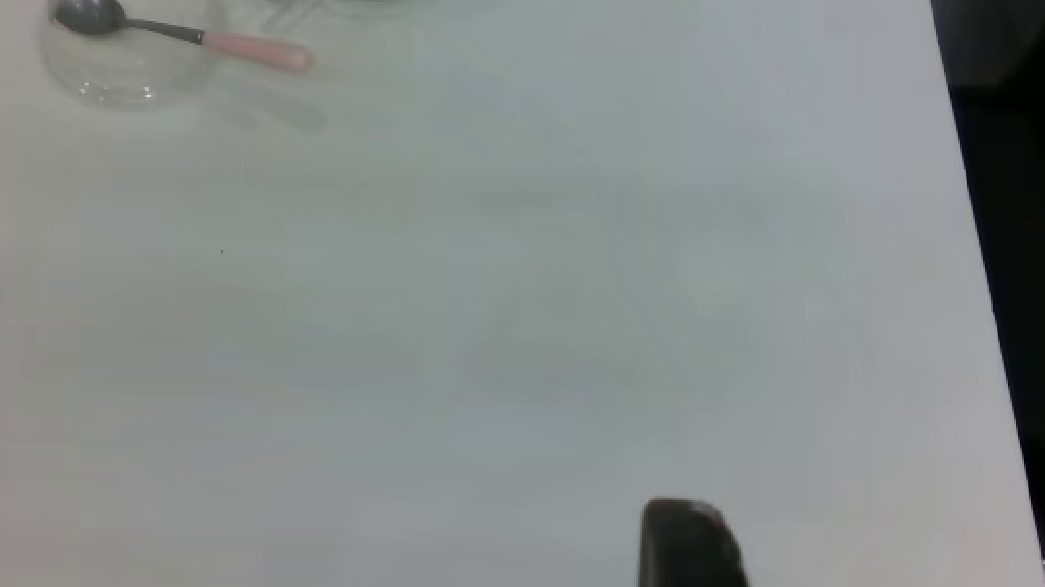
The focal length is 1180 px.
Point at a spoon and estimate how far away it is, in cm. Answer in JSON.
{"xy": [84, 8], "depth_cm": 57.5}
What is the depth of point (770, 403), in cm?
49.3
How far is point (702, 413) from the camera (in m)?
0.490
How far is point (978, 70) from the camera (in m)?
1.015
